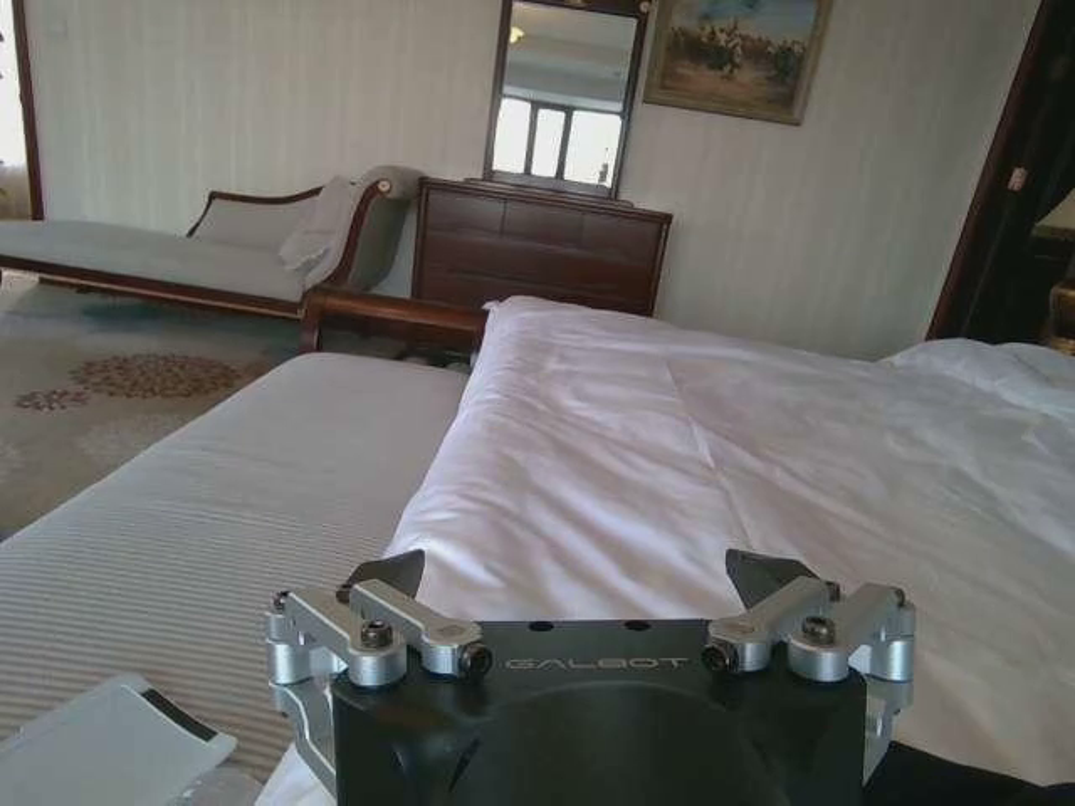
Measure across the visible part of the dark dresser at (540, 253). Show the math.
Physical size ≈ 112.3 cm
Edge pixels: (417, 235), (660, 271)
Size in pixels = √((660 − 417)² + (271 − 235)²) = 246 px
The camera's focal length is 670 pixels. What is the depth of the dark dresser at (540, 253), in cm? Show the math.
Depth = focal length × physical size / size in pixels = 670 × 112.3 / 246 = 305.9 cm
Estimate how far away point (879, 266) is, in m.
3.460
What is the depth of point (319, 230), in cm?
299.6
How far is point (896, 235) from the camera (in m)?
3.410
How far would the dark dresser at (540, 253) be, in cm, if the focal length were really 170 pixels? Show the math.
Depth = focal length × physical size / size in pixels = 170 × 112.3 / 246 = 77.6 cm
